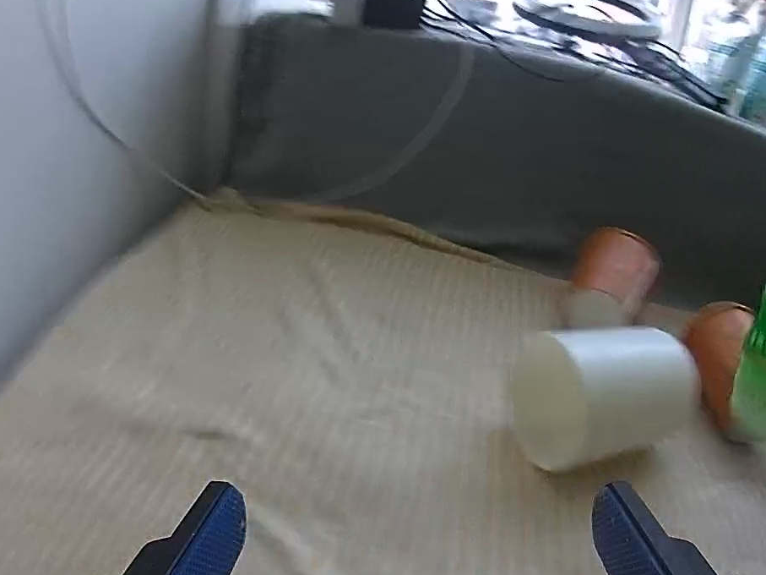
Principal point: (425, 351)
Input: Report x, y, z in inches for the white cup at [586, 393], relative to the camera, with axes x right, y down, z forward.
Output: (3.1, 0.8, 9.2)
